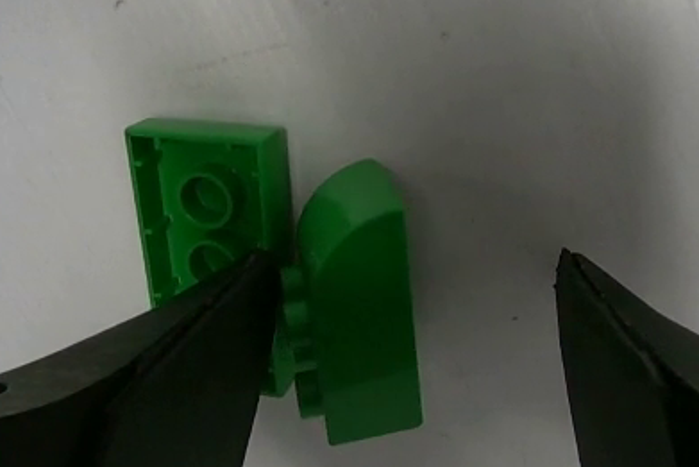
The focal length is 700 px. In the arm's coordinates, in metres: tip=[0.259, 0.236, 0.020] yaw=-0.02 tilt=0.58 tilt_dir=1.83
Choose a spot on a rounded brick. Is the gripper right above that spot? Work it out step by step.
Rounded brick: pixel (358, 322)
Going straight down, the gripper lands at: (416, 267)
Offset right in the image ≈ -0.006 m
Offset up in the image ≈ -0.001 m
Image right, in the arm's axes = (cos(yaw), sin(yaw)) = (cos(-0.02), sin(-0.02)) = (1.000, -0.020)
Image up, in the arm's axes = (-sin(yaw), cos(yaw)) = (0.020, 1.000)
Move = offset right × image right + offset up × image up = -0.006 × (1.000, -0.020) + (-0.001) × (0.020, 1.000) = (-0.006, -0.001) m
Target = tip + move = (0.259, 0.236) + (-0.006, -0.001) = (0.253, 0.235) m
Length of the move = √((-0.006)² + (-0.001)²) = 0.006 m
Lined up (within 0.02 m)? 0.006 < 0.02, so yes
